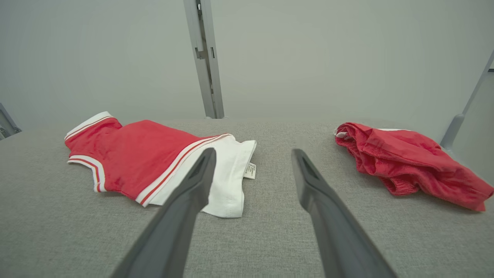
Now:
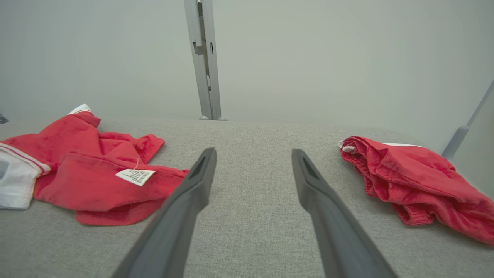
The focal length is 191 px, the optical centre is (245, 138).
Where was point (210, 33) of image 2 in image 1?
[210, 38]
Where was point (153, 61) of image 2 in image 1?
[158, 67]
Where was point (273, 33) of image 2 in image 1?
[270, 34]
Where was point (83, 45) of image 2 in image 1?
[91, 55]
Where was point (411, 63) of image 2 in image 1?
[403, 56]
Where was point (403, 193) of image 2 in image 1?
[388, 167]
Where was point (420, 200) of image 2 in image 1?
[403, 171]
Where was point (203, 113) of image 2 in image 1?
[206, 114]
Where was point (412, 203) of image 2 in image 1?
[397, 175]
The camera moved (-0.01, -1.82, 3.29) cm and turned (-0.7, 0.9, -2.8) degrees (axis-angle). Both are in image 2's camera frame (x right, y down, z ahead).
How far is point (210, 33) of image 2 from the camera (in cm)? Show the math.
Same point in image 1: (210, 38)
Lens distortion: small
Corrected for the turn = (210, 38) rotated by (0.7, -0.9, 2.8) degrees = (212, 33)
Shift in x = 212 - 210 = 2 px, too small to triangulate
Depth by eye ≈ 60.2 cm
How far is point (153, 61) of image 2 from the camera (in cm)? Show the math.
Same point in image 1: (158, 67)
Lens distortion: small
Corrected for the turn = (158, 67) rotated by (0.7, -0.9, 2.8) degrees = (158, 60)
Shift in x = 158 - 153 = 5 px, too small to triangulate
Depth by eye ≈ 65.9 cm
